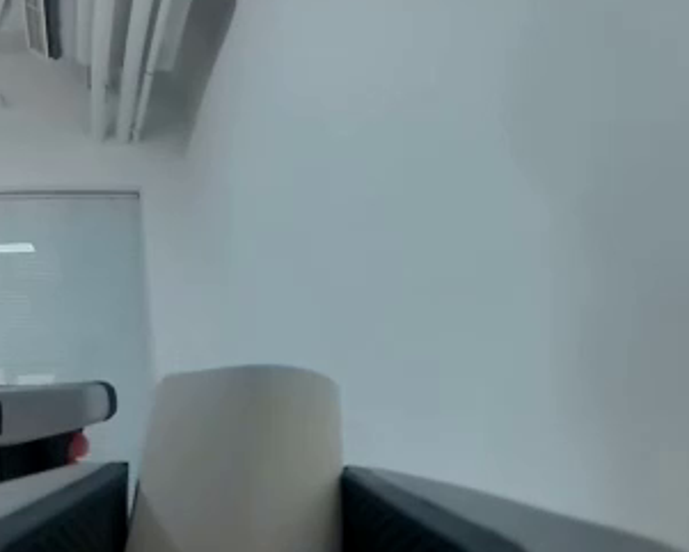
<question>Along the viewing direction, how far away is pixel (x=548, y=99)?
a. 19.7 cm
b. 93.4 cm
c. 42.9 cm</question>
<answer>c</answer>
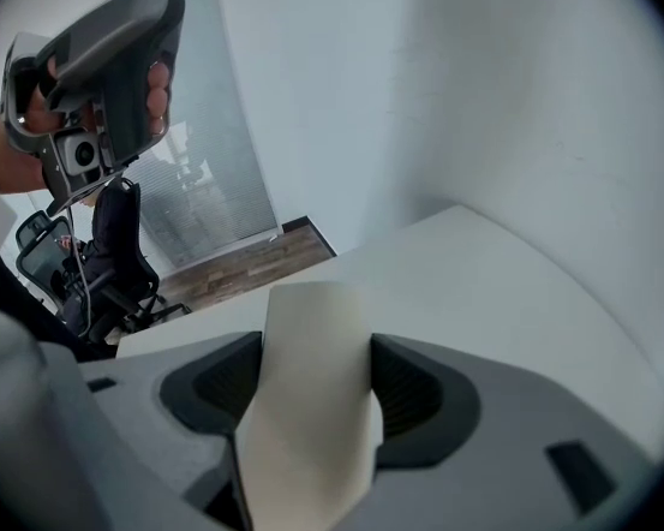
<question>Along the viewing direction, how far away is pixel (x=238, y=88)?
a. 81.8 cm
b. 150.0 cm
c. 503.8 cm
d. 274.9 cm</question>
<answer>a</answer>
